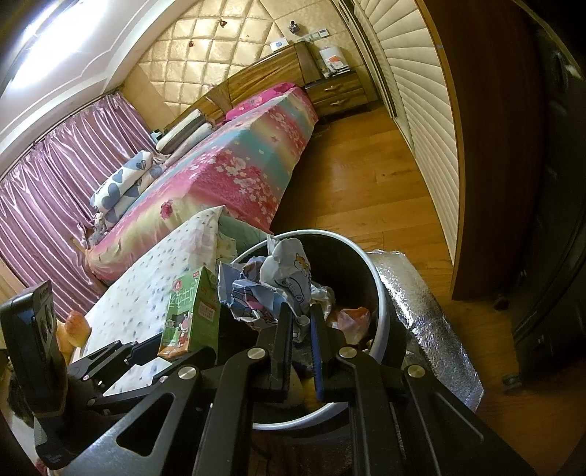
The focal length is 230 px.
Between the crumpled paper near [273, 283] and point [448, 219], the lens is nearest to the crumpled paper near [273, 283].
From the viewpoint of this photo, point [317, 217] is 1.042 metres away.
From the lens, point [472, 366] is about 0.255 metres away.
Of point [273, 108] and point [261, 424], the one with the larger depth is point [273, 108].
